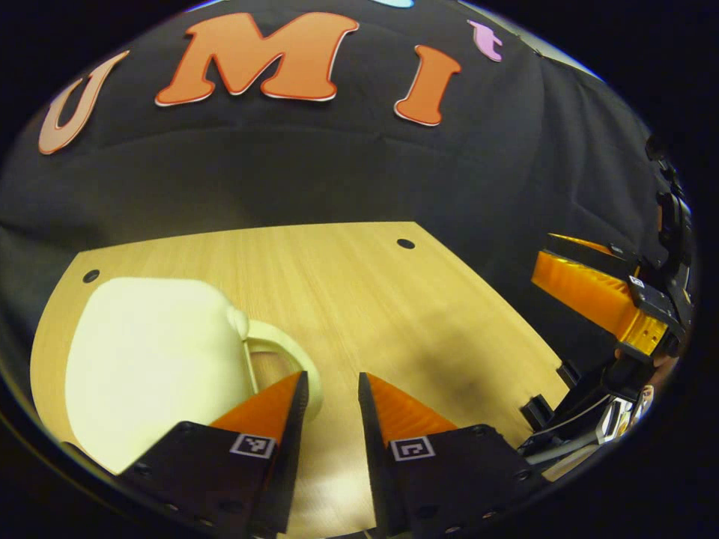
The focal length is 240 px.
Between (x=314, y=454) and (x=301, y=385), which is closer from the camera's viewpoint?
(x=301, y=385)

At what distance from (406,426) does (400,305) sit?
1.372 ft

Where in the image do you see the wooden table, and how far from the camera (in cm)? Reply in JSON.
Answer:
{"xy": [383, 299], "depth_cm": 49.7}

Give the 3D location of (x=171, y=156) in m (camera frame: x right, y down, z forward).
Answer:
(-0.405, -0.290, 0.348)

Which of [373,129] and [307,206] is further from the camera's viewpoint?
[307,206]

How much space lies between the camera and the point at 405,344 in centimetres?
40.9

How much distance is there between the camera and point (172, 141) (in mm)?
323

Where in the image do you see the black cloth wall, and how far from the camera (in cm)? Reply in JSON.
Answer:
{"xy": [308, 172], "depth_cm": 55.5}

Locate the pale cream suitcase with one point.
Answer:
(155, 359)

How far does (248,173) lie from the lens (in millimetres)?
486

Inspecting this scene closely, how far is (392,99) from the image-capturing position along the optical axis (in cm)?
45.8

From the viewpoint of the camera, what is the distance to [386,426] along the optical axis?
0.079 meters

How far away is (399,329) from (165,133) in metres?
0.678

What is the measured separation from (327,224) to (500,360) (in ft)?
2.028

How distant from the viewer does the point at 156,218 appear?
1.441 feet

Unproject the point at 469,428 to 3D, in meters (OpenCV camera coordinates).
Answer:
(0.045, 0.069, 0.066)

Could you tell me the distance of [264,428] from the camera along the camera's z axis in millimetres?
70

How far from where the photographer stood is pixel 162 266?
44.2cm

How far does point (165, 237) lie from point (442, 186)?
842 mm

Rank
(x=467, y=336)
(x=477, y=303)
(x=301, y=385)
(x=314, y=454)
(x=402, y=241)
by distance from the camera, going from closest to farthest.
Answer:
(x=301, y=385) → (x=314, y=454) → (x=467, y=336) → (x=477, y=303) → (x=402, y=241)
